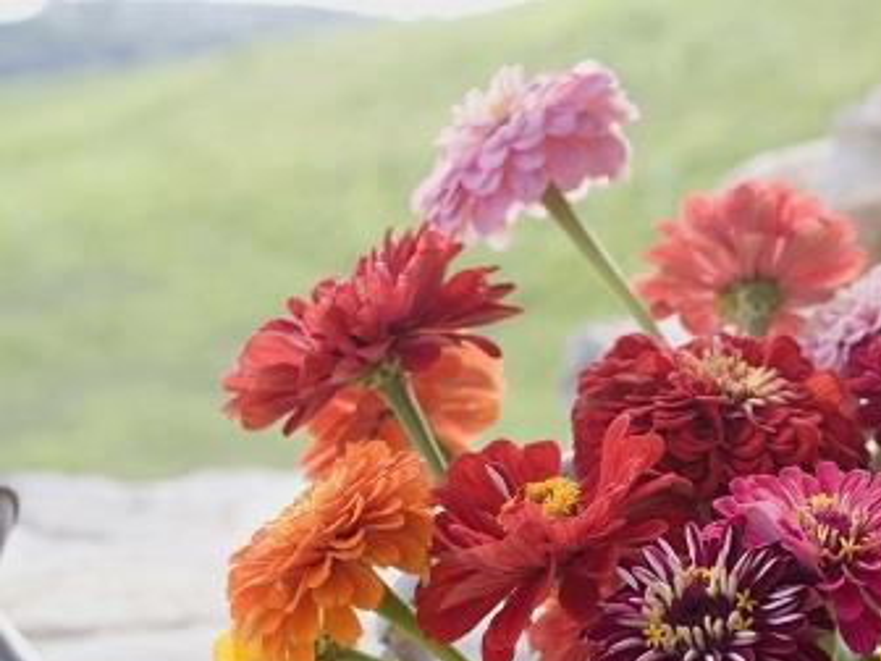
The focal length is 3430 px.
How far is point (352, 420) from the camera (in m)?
1.100
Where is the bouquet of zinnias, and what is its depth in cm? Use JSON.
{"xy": [798, 557], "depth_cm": 93.9}
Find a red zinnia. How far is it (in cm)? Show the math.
Location: (717, 410)
Endpoints: (578, 400), (856, 423)
Span in pixels = sqrt((856 - 578)^2 + (423 - 400)^2) = 279 px
Physical span ≈ 8.2 cm
Distance = focal length * physical span / span in pixels = 3430 * 8.2 / 279 = 100.8 cm
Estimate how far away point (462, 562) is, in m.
0.967
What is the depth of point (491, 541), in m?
0.964
